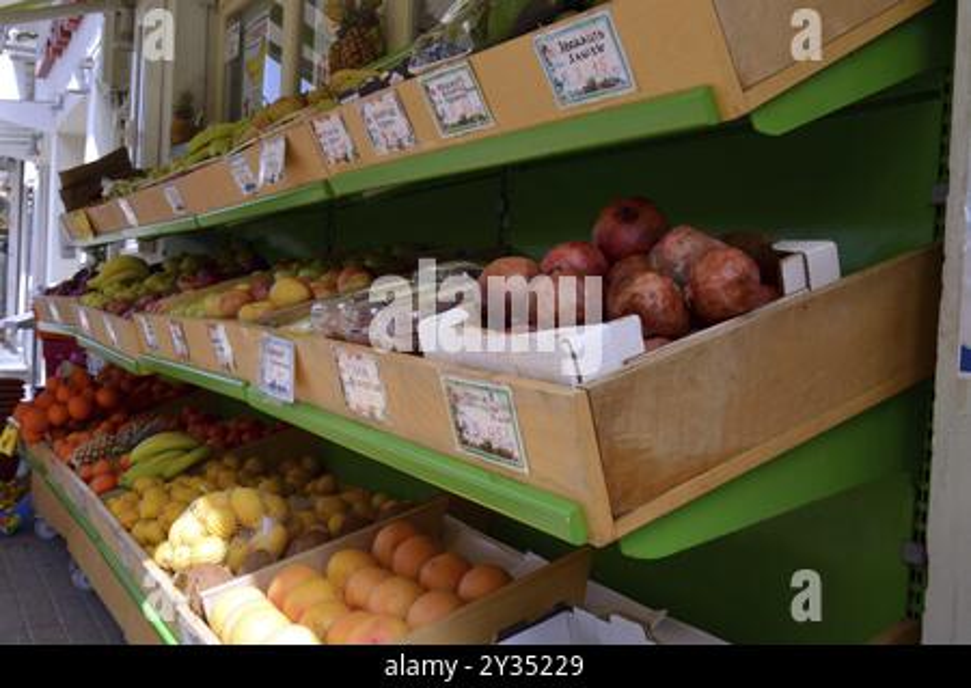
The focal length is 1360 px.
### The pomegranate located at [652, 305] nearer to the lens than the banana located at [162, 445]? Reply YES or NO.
YES

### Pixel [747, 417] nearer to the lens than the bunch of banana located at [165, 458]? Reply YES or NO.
YES

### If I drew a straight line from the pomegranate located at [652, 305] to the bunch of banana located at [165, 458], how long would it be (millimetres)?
around 1906 mm

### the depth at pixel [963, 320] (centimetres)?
around 139.1 cm

